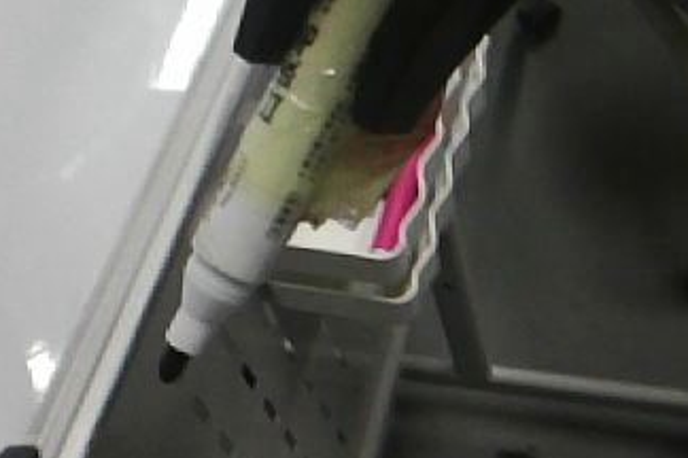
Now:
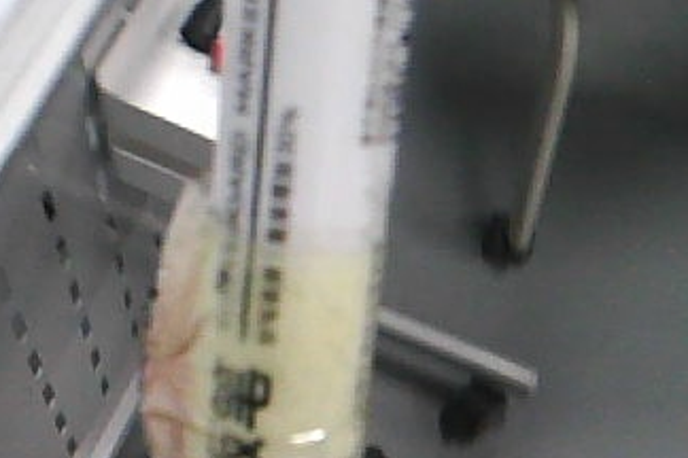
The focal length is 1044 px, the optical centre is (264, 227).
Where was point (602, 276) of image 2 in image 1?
out of view
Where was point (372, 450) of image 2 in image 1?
on the gripper
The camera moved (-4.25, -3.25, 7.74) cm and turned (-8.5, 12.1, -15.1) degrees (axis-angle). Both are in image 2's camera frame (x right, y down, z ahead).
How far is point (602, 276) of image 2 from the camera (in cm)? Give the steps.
In image 1: out of view, so can't triangulate
Depth by eye: about 123.0 cm
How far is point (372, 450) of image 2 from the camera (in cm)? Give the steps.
In image 1: it moves with the camera, so can't triangulate
Depth by eye: about 11.4 cm
